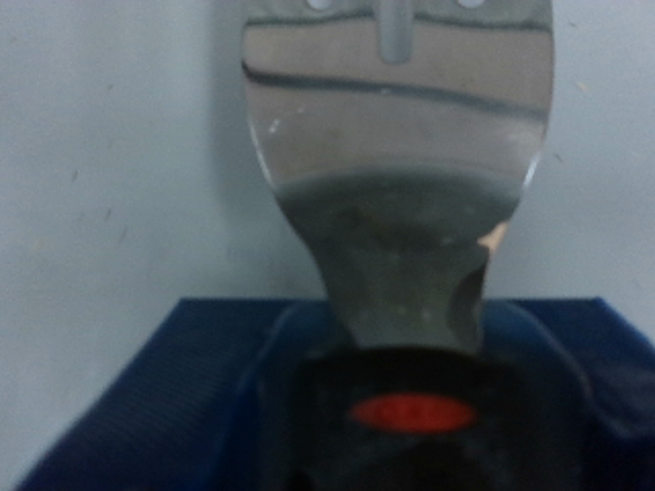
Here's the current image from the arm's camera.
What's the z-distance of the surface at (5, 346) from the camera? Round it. The surface at (5, 346) sits about 11 centimetres away.
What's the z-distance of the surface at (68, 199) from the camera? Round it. The surface at (68, 199) sits about 12 centimetres away.
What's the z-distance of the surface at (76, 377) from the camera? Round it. The surface at (76, 377) sits about 11 centimetres away.
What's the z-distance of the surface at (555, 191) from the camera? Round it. The surface at (555, 191) sits about 12 centimetres away.
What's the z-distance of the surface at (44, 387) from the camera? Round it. The surface at (44, 387) sits about 11 centimetres away.
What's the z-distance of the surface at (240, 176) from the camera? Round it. The surface at (240, 176) sits about 12 centimetres away.
